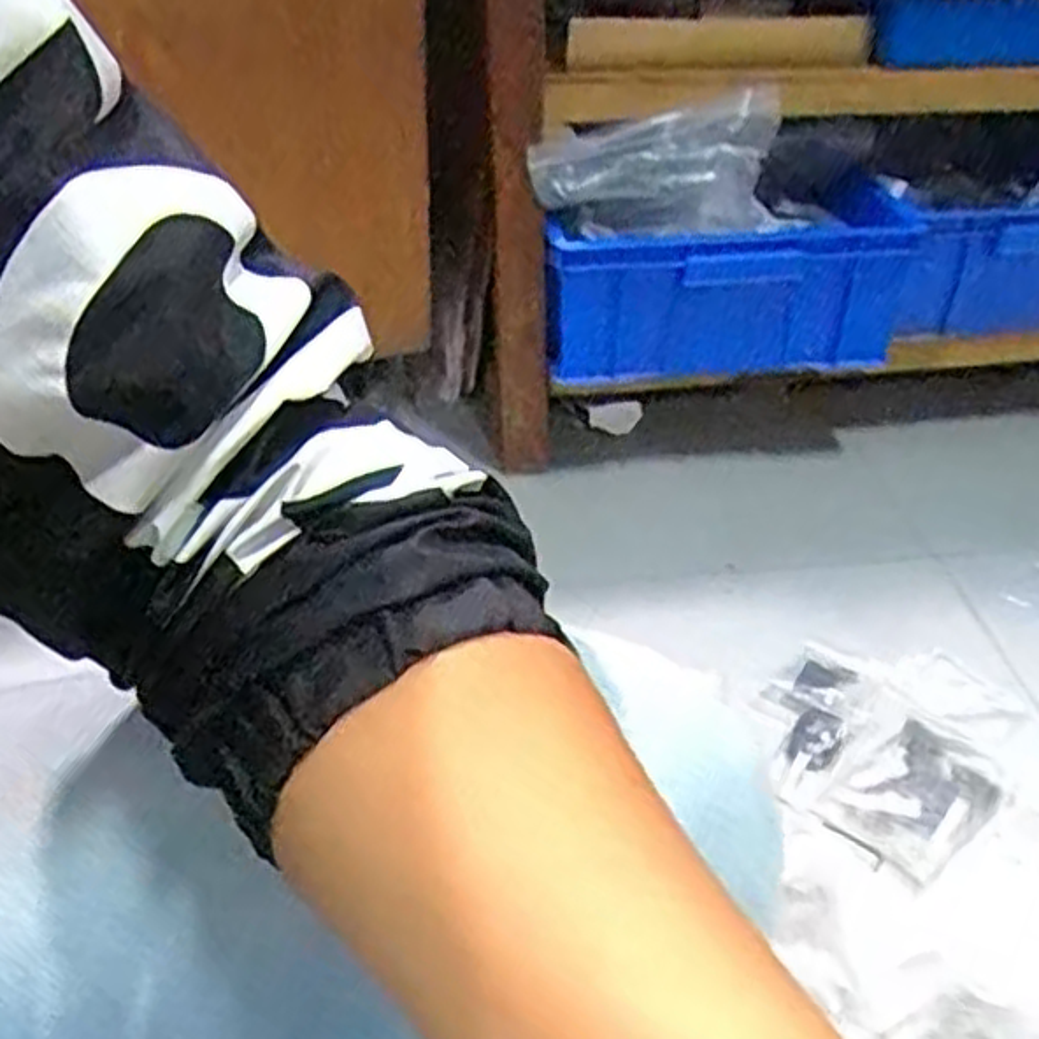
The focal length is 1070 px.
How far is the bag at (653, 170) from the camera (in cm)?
91.6
